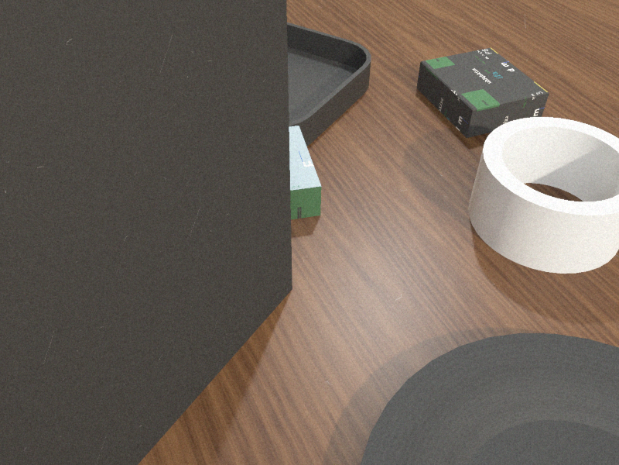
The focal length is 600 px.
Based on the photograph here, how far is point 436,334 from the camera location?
0.33m

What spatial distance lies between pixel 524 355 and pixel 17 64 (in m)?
0.26

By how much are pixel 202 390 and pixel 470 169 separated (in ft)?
0.83

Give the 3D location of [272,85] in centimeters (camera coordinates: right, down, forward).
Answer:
(-1.5, -6.1, 24.9)

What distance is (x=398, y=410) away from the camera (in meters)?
0.28

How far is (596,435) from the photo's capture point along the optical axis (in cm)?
28.5

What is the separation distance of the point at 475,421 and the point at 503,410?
1.6 cm

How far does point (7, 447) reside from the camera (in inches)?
7.76

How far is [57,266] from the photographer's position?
7.27 inches

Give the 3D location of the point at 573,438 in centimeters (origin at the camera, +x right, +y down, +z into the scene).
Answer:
(12.6, 9.8, 28.3)

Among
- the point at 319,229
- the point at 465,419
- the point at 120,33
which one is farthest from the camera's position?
the point at 319,229

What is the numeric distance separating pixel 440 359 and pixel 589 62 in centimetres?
39.2

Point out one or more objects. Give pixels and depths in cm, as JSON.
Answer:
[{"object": "box", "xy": [480, 91], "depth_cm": 46.7}]

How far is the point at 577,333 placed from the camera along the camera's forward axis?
0.33 m

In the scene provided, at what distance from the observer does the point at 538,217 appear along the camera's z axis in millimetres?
342

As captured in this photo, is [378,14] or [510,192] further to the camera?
[378,14]

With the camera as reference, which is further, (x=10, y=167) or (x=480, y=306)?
(x=480, y=306)

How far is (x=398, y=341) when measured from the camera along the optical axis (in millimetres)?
328
